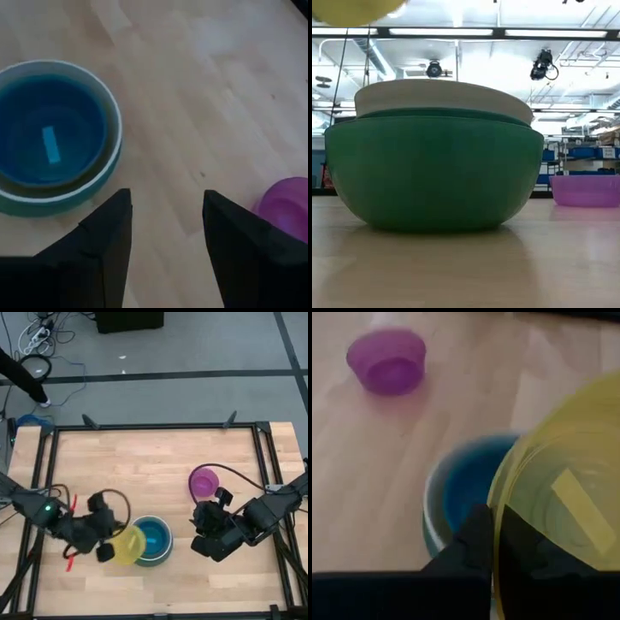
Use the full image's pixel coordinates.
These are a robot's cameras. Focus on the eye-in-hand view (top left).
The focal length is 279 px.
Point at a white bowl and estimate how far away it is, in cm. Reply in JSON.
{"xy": [109, 111], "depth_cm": 28.8}
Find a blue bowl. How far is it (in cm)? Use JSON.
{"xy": [44, 129], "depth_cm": 31.1}
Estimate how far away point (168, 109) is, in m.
0.401
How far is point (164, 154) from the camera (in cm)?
37.4
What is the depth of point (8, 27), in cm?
42.6
